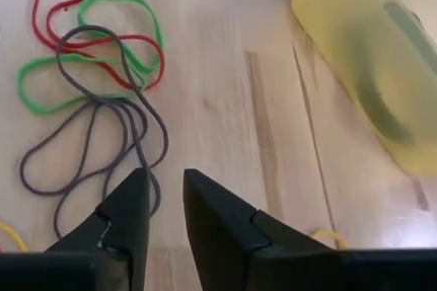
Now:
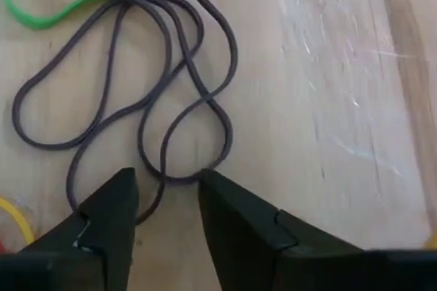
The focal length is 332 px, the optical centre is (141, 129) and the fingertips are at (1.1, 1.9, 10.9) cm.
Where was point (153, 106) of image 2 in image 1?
[113, 171]
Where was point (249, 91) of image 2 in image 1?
[173, 169]
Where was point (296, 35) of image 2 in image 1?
[203, 134]
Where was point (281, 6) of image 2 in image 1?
[195, 115]
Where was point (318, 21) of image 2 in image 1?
[217, 126]
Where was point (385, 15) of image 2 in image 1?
[254, 125]
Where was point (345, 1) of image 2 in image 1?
[232, 115]
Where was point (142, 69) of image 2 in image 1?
[107, 147]
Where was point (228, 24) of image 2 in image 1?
[163, 122]
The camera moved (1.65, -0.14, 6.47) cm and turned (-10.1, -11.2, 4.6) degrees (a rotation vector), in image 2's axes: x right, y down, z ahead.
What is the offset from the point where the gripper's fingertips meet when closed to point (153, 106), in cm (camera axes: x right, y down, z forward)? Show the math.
In image 1: (113, 171)
Lens distortion: small
Corrected for the turn = (113, 171) rotated by (10.1, 11.2, -4.6) degrees = (179, 112)
Disparity in x = 179 - 153 = 26 px
Pixels from centre = 179 - 141 = 38 px
Depth = (focal length * move right - pixels from centre * move ahead) / disparity = (332 * 1.65 - 38 * 6.47) / 26 = (547.8 - 245.86) / 26 = 301.94 / 26 = 11.6 cm
Right of the camera = (x - centre x) * depth / focal length = (153 - 141) * 11.6 / 332 = 0.4 cm
Down from the camera = (y - centre y) * depth / focal length = (106 - 129) * 11.6 / 332 = -0.8 cm
From the fingertips = (right, down, depth) - fingertips = (0.4, -0.8, 11.6) - (1.1, 1.9, 10.9) = (-0.7, -2.7, 0.7) cm
Between the fingers? no
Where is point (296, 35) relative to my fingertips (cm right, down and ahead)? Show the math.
In image 1: (203, 134)
Lens distortion: small
Corrected for the turn = (203, 134) rotated by (10.1, 11.2, -4.6) degrees = (273, 65)
Disparity in y = 65 - 35 = 30 px
Pixels from centre = 65 - 129 = -64 px
Depth = (focal length * move down - pixels from centre * move ahead) / disparity = (332 * (-0.14) - (-64) * 6.47) / 30 = (-46.48 - (-414.08)) / 30 = 367.6 / 30 = 12.3 cm
Right of the camera = (x - centre x) * depth / focal length = (296 - 141) * 12.3 / 332 = 5.7 cm
Down from the camera = (y - centre y) * depth / focal length = (35 - 129) * 12.3 / 332 = -3.5 cm
From the fingertips = (right, down, depth) - fingertips = (5.7, -3.5, 12.3) - (1.1, 1.9, 10.9) = (4.6, -5.4, 1.4) cm
Between the fingers? no
